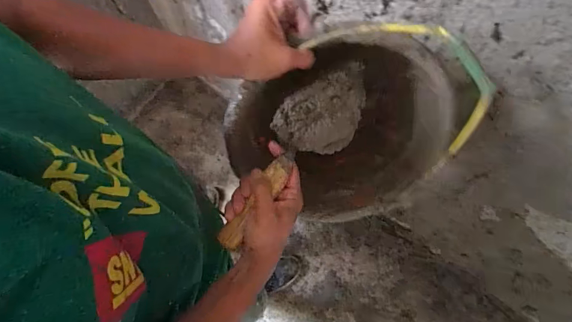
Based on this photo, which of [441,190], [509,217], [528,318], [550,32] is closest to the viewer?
[550,32]

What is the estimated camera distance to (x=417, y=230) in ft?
4.19

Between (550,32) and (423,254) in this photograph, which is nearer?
(550,32)

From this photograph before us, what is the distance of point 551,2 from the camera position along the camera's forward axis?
1.234 feet

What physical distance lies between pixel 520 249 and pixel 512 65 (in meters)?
0.57

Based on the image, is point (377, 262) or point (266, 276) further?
point (377, 262)

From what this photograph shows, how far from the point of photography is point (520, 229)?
0.79 m

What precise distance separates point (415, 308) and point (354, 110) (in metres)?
1.08

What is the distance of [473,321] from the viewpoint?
4.105 ft

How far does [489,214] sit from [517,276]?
0.970ft

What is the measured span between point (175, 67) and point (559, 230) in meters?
0.76

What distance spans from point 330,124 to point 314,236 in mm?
968

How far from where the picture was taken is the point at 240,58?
1.269 ft

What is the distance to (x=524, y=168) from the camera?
0.61 metres

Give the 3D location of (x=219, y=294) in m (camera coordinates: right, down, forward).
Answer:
(-0.077, 0.152, 0.414)

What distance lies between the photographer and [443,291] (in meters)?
1.28

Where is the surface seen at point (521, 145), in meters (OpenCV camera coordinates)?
(0.368, -0.025, 0.567)

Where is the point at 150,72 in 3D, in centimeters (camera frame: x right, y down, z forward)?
(-15.0, -9.7, 40.1)

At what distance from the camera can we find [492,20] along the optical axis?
1.427 feet

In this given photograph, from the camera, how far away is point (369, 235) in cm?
134.2

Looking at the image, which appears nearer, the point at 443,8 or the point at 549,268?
the point at 443,8

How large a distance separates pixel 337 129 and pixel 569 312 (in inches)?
36.94

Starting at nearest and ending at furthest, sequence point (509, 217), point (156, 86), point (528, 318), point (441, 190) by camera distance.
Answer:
point (509, 217) < point (441, 190) < point (528, 318) < point (156, 86)
